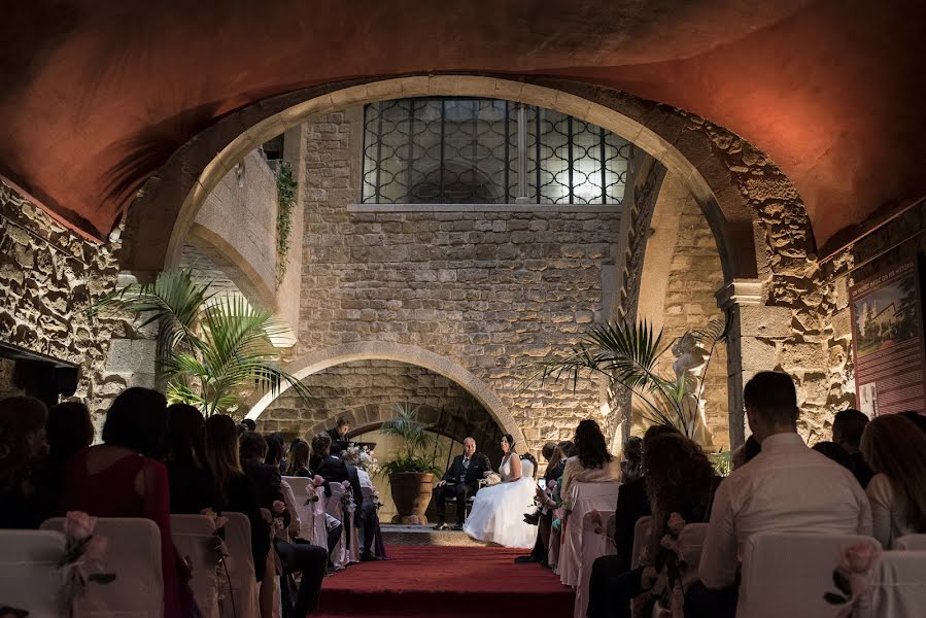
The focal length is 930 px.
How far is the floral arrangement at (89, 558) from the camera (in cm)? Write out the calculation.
Opposite edges: (76, 511), (76, 617)
Actual span ≈ 22.0 cm
Span in the image = 617 - 511 = 106 px
Distance from the camera = focal length × actual span / span in the image = 930 × 22.0 / 106 = 193.0 cm
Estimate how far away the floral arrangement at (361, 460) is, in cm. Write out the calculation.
Opposite edges: (348, 447), (378, 472)
Actual span ≈ 37.0 cm
Span in the image = √((378 - 348)² + (472 - 447)²) = 39 px
Distance from the camera = focal length × actual span / span in the image = 930 × 37.0 / 39 = 882.3 cm
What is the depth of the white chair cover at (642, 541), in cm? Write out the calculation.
Opposite edges: (644, 516), (639, 566)
Actual span ≈ 18.2 cm
Span in the image = √((644 - 639)² + (566 - 516)²) = 50 px
Distance from the camera = focal length × actual span / span in the image = 930 × 18.2 / 50 = 338.5 cm
